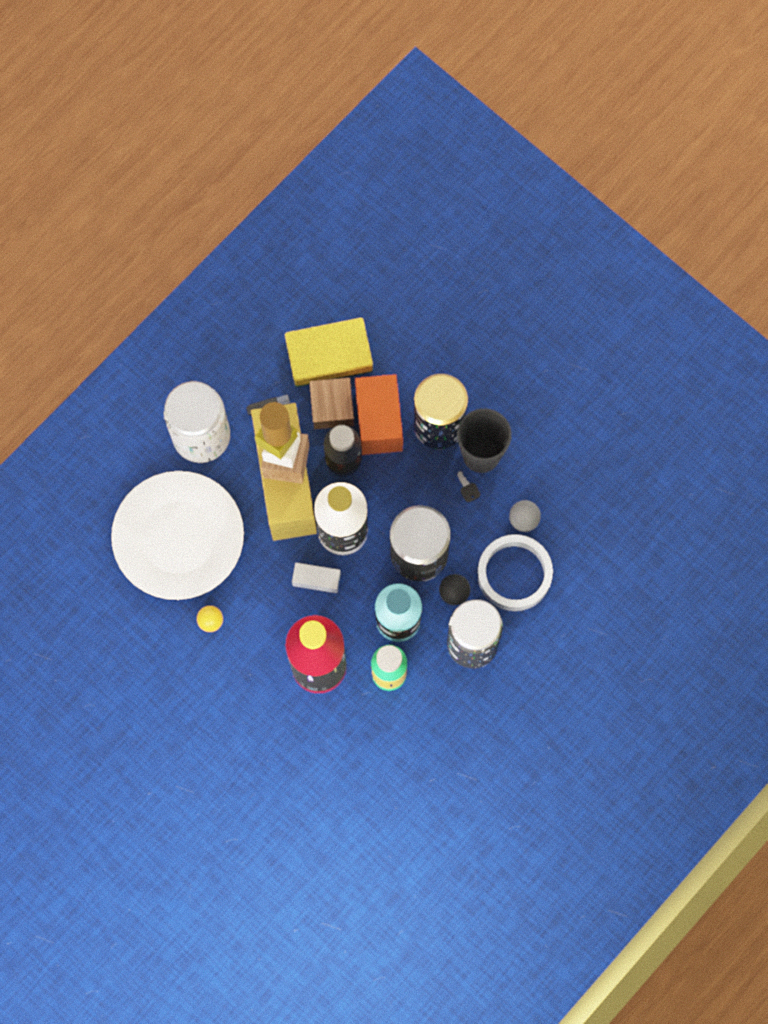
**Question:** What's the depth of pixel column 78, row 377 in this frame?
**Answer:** 11.4 ft

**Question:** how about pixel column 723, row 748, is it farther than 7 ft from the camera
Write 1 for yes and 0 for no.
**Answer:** 1

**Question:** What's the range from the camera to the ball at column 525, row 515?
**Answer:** 8.8 ft

